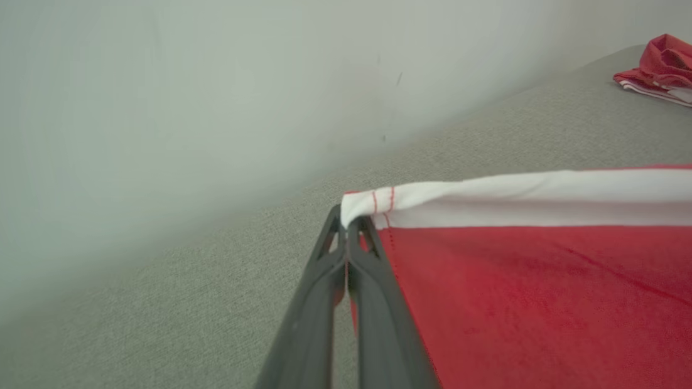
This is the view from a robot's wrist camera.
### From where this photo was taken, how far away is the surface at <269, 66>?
29.6 centimeters

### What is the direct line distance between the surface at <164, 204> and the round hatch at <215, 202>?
I don't see any round hatch in this image.

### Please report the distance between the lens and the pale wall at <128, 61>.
23.9 centimeters

